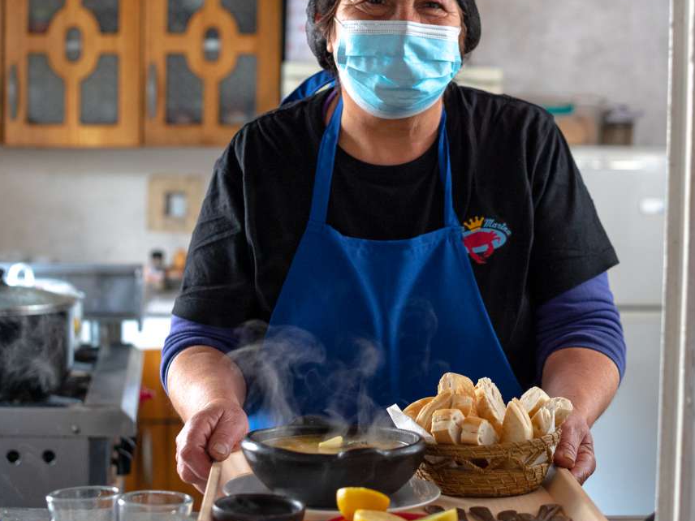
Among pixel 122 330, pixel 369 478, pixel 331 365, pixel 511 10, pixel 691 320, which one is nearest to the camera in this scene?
pixel 691 320

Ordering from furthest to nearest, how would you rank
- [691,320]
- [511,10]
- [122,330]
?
[511,10], [122,330], [691,320]

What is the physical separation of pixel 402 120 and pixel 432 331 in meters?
0.34

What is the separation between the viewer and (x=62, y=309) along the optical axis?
266 cm

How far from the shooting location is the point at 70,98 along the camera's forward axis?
4.25 meters

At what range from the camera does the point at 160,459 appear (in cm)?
376

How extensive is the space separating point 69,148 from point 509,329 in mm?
3317

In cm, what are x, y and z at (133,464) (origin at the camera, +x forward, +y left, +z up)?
(359, 68, -65)

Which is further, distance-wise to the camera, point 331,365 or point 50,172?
point 50,172

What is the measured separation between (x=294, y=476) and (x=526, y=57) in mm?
3711

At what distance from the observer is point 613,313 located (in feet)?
5.57

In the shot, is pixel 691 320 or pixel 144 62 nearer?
pixel 691 320

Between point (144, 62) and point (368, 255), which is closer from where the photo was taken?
point (368, 255)

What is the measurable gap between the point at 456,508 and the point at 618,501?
3018 millimetres

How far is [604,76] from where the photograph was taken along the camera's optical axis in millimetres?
4662

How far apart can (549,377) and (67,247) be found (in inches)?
134

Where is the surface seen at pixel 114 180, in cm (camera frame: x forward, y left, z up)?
(468, 98, 33)

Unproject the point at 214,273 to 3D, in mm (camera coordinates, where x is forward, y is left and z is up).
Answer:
(1677, 198, -19)

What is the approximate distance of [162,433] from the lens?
375cm

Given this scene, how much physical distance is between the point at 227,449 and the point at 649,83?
370 centimetres

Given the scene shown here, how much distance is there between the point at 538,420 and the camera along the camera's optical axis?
1.30 meters

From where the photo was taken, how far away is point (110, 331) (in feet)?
12.0

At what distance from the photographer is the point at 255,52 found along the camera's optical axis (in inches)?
167
